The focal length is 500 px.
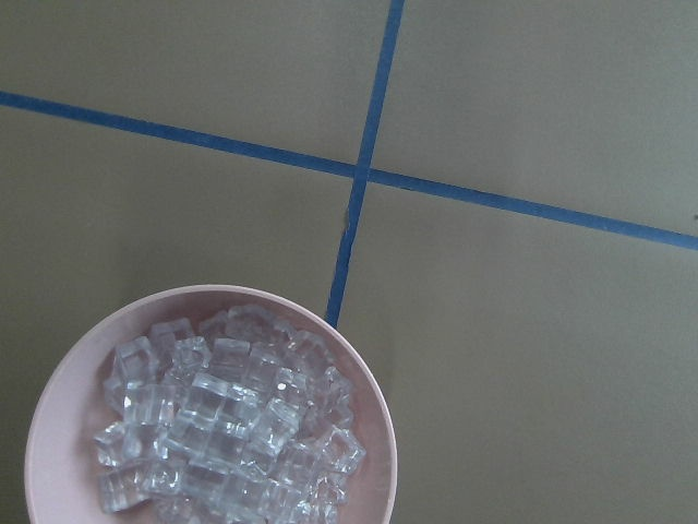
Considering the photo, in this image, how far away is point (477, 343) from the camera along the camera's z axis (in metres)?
0.383

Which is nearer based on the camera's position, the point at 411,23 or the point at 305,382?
the point at 305,382

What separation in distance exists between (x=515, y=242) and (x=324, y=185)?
0.152 meters

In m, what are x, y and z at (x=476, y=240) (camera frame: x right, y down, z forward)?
(0.096, -0.015, 0.385)

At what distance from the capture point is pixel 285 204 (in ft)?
1.244

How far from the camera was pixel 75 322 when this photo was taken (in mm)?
369

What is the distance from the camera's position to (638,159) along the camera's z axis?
393 mm

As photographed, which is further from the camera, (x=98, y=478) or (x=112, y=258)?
(x=112, y=258)

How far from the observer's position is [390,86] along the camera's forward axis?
0.386m

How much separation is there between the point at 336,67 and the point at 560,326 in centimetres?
26.2

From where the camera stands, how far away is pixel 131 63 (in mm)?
377

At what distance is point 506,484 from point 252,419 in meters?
0.204

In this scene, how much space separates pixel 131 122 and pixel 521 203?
0.986 ft

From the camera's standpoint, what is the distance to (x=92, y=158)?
37.3 centimetres

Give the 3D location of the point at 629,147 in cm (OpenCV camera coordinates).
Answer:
(21.8, -8.8, 39.3)

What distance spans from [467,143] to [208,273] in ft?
0.719

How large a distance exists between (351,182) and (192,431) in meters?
0.204

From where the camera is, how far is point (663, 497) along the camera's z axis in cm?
38.6

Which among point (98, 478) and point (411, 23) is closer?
point (98, 478)

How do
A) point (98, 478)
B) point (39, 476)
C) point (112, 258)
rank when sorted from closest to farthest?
point (39, 476) < point (98, 478) < point (112, 258)

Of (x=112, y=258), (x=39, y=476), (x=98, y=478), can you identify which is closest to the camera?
(x=39, y=476)

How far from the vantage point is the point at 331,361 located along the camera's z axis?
0.331 meters

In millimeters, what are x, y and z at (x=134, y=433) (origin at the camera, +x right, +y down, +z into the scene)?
(-132, 106, 308)
